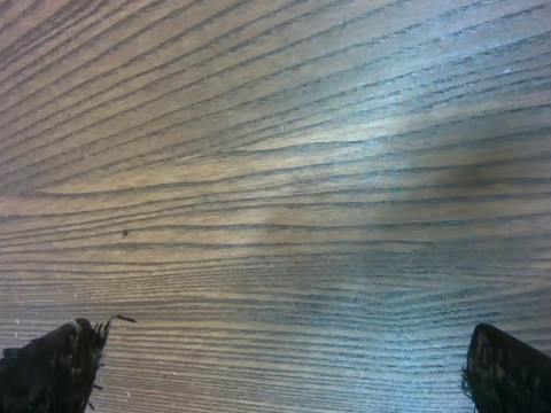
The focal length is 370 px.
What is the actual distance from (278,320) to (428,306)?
7.1 centimetres

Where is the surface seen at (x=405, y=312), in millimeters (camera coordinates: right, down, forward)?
(57, 46, 160)

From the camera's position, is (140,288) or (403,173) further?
(140,288)

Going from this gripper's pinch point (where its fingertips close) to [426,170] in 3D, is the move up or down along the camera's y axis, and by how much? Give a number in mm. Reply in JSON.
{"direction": "up", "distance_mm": 49}

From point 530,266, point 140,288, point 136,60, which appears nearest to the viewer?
point 530,266

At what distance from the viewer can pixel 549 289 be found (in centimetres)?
13.7

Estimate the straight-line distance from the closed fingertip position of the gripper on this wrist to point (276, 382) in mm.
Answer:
112

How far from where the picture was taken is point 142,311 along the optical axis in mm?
217

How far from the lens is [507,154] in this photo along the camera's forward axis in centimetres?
13.4

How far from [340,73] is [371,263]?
0.267ft

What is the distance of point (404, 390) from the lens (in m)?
0.17

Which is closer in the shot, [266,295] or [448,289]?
[448,289]

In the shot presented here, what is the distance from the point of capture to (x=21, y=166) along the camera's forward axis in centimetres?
23.3

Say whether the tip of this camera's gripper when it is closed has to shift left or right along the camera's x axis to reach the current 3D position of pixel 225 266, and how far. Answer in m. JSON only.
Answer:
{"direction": "left", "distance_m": 0.028}

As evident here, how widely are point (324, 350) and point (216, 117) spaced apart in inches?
4.81

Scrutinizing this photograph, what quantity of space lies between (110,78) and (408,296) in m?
0.18

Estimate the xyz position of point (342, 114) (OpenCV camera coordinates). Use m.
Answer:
(0.028, -0.039, 0.155)

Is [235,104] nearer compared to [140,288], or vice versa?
[235,104]

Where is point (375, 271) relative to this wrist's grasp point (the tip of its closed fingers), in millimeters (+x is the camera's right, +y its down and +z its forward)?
(41, -6, 66)

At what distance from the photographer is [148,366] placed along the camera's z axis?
22.3 cm

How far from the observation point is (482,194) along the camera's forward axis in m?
0.14

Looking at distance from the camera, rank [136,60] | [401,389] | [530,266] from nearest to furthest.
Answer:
[530,266], [401,389], [136,60]

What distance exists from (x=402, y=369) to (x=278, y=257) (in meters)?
0.07

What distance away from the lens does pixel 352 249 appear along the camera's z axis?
0.16 meters

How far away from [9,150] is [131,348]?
14.3 centimetres

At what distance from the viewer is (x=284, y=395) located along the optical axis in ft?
0.63

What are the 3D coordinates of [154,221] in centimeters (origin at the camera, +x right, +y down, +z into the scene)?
(-6.5, 0.8, 20.2)
